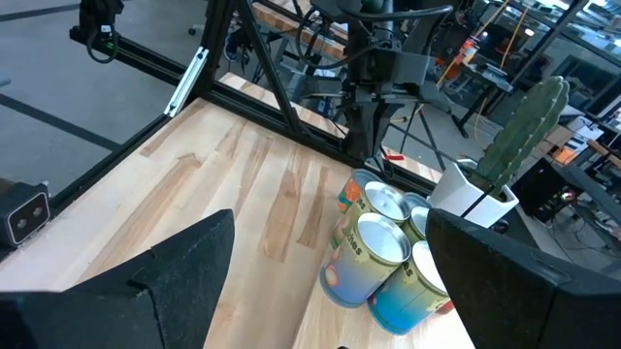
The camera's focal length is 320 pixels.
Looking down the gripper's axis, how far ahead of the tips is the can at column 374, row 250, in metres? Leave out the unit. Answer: 0.185
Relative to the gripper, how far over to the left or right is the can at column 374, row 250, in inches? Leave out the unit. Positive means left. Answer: -2.3
